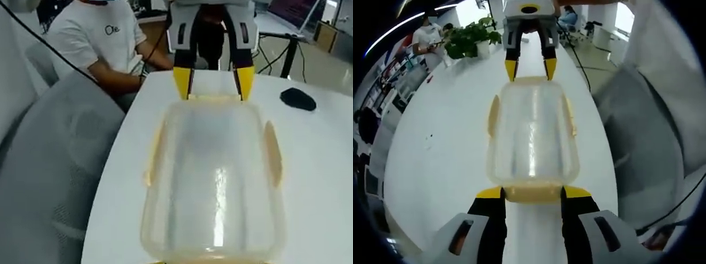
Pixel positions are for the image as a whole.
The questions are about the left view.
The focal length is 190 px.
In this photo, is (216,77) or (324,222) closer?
(324,222)

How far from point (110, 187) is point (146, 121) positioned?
0.555 ft

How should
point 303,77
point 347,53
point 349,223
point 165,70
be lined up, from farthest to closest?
point 347,53 → point 303,77 → point 165,70 → point 349,223

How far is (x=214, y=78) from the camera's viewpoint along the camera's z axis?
0.523m

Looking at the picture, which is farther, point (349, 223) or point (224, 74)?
point (224, 74)

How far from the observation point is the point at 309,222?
0.212 metres

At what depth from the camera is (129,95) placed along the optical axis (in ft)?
2.461

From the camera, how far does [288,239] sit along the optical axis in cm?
20.1

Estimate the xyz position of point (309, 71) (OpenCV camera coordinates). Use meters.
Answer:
(1.953, -1.067, 2.236)

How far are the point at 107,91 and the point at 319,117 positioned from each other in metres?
0.741

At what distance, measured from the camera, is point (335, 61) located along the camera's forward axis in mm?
2826

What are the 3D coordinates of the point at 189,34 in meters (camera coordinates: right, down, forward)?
(0.010, -0.116, 0.199)

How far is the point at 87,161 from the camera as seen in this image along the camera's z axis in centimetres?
34.3

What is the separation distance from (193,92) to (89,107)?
256mm

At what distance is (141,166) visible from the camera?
1.081 feet

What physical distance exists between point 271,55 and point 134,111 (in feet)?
9.313

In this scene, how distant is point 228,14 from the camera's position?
7.13 inches

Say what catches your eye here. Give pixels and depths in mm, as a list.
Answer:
- dark computer mouse [298, 99]: 408 mm
